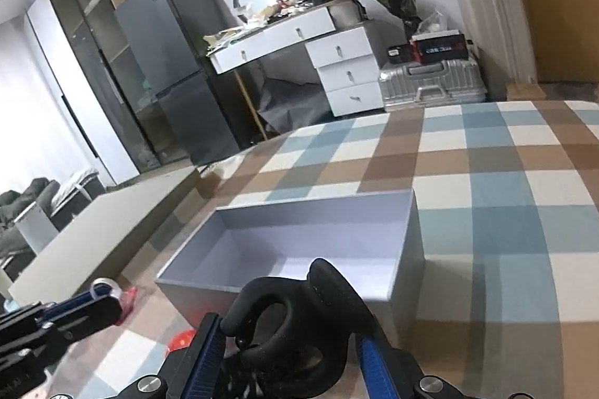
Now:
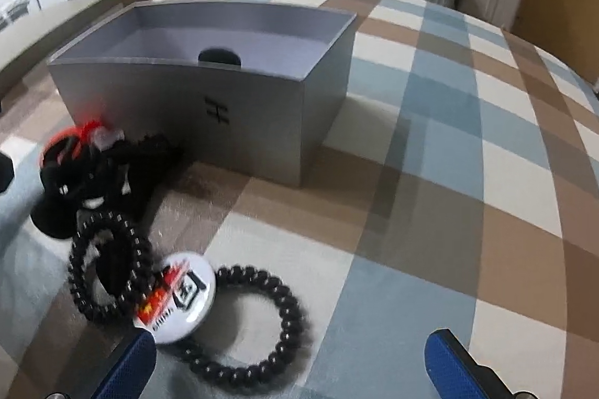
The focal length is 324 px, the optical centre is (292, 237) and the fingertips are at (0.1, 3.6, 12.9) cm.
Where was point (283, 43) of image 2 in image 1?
[362, 230]
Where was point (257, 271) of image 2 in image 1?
out of view
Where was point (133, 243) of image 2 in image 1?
out of view
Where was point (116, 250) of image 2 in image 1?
out of view
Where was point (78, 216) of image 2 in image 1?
out of view
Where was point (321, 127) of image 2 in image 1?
[411, 301]
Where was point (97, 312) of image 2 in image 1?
out of view
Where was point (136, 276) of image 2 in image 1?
out of view
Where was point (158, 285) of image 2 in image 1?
out of view
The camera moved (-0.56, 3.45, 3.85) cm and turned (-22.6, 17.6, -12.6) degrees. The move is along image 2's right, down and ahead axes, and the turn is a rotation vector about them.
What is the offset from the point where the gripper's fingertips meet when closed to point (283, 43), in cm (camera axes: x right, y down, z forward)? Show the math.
Same point in image 1: (362, 230)
Lens distortion: too large to triangulate
Depth: about 19.3 cm
Right of the camera: about -0.6 cm
Down from the camera: about -13.3 cm
Offset = (right, down, depth) - fingertips = (-0.6, -13.3, 19.3) - (0.1, 3.6, 12.9) = (-0.7, -16.9, 6.4) cm
Between the fingers? no
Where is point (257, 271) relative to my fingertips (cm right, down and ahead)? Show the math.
Same point in image 1: out of view, so can't triangulate
Depth: about 13.5 cm
Right of the camera = (x - centre x) * depth / focal length = (257 - 292) * 13.5 / 324 = -1.5 cm
Down from the camera = (y - centre y) * depth / focal length = (271 - 237) * 13.5 / 324 = 1.4 cm
Offset = (right, down, depth) - fingertips = (-1.5, 1.4, 13.5) - (0.1, 3.6, 12.9) = (-1.6, -2.2, 0.6) cm
Between the fingers? no
